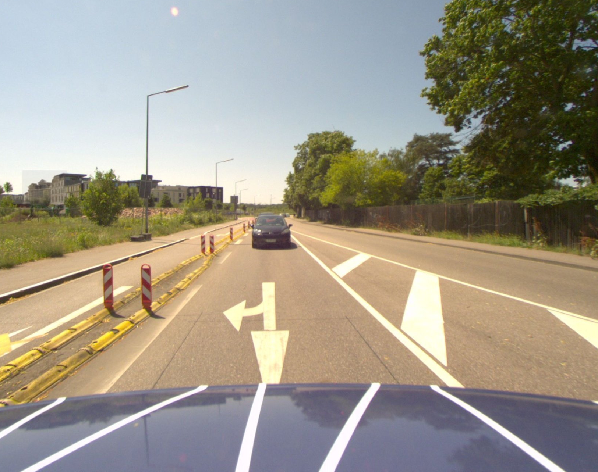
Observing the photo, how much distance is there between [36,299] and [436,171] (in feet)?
248

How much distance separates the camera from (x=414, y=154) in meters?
80.4

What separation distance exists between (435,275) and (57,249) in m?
11.8

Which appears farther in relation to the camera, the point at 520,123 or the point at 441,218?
the point at 520,123

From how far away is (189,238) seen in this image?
20761 millimetres

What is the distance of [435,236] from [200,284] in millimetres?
17284

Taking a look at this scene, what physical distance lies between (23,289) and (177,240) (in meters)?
12.0

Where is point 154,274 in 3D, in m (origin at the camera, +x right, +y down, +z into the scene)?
(-4.09, 1.08, 9.06)

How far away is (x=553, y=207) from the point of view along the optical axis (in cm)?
1405

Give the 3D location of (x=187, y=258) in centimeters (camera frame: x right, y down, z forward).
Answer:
(-424, 83, 1222)

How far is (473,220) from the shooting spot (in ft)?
61.7

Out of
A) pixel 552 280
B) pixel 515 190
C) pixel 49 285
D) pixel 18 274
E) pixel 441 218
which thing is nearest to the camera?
pixel 49 285

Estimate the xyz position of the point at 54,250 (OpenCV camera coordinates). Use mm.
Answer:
(-8050, 489, 10176)

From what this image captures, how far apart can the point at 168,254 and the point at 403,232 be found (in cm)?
1815

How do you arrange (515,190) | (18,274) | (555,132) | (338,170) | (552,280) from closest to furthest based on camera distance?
1. (18,274)
2. (552,280)
3. (555,132)
4. (338,170)
5. (515,190)

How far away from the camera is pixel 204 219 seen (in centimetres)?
3831

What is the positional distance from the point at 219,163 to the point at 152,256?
3368 cm

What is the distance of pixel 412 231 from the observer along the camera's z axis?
2507cm

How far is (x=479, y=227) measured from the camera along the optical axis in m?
18.4

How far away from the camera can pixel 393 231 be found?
26002 mm

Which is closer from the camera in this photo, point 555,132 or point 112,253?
point 112,253

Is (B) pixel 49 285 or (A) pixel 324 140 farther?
(A) pixel 324 140

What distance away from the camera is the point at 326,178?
4078 cm
